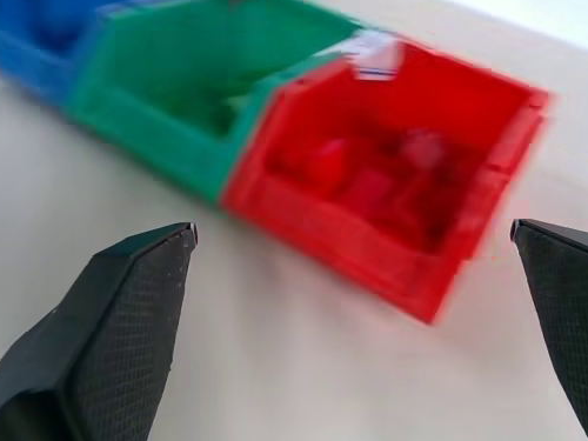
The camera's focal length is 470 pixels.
> Not the length, the width: how wide is the red bin near (x=381, y=176)?
about 114 millimeters
